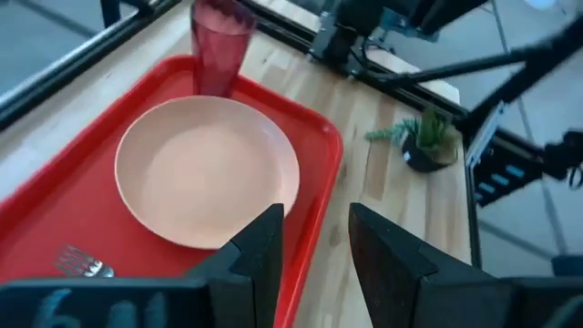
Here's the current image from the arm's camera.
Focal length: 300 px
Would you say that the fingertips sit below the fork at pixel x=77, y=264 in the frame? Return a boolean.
False

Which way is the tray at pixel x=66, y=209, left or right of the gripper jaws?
Left

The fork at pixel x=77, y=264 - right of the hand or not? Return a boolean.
False

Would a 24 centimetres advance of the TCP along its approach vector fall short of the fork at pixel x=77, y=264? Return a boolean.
False

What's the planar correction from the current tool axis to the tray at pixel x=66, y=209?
0.288 metres to the left; 0.115 metres down

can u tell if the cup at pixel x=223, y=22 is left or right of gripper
Left

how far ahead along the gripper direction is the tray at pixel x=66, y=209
Around 0.220 metres

